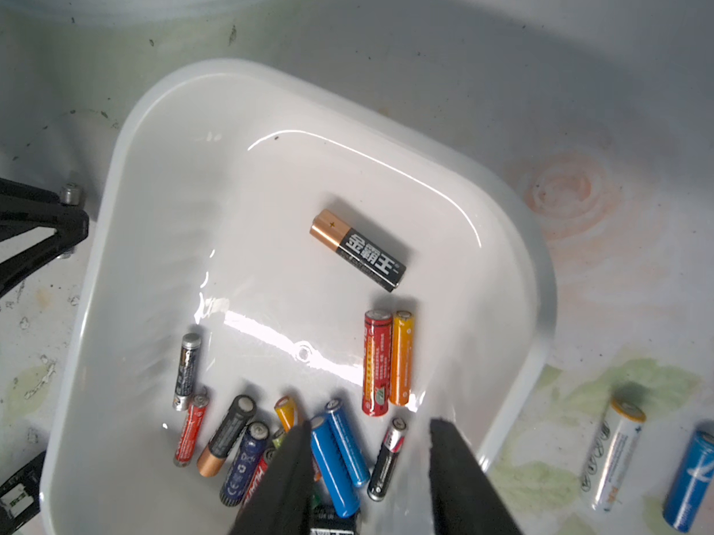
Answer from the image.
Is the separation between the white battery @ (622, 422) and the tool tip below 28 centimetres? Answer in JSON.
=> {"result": true}
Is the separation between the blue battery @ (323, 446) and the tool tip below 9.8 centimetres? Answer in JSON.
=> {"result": false}
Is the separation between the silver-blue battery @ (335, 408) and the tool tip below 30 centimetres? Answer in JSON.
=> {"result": true}
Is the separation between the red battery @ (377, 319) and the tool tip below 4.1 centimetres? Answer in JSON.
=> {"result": false}
